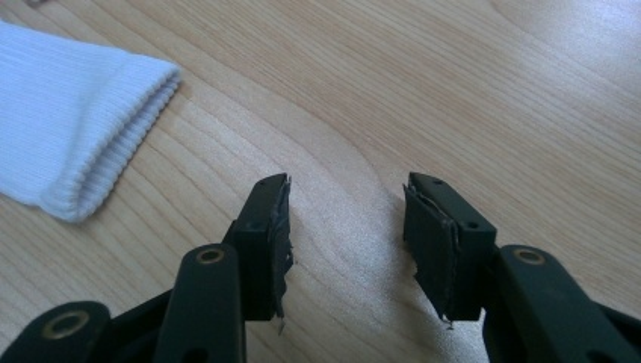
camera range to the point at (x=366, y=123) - 129mm
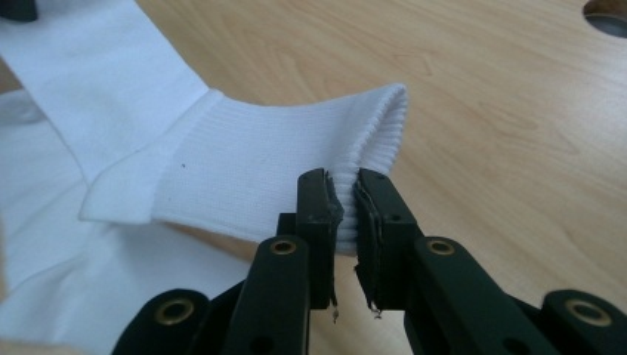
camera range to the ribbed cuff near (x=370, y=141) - 140mm
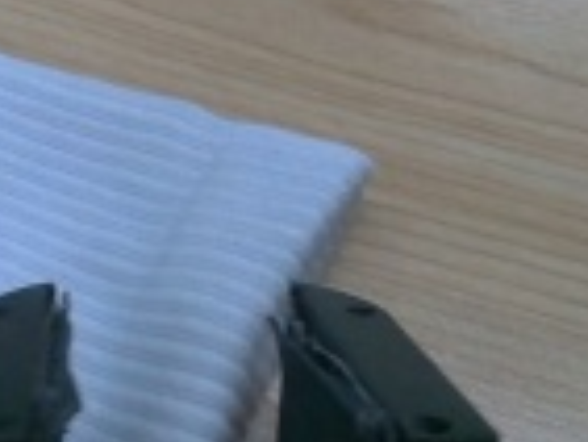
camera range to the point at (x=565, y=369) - 134mm
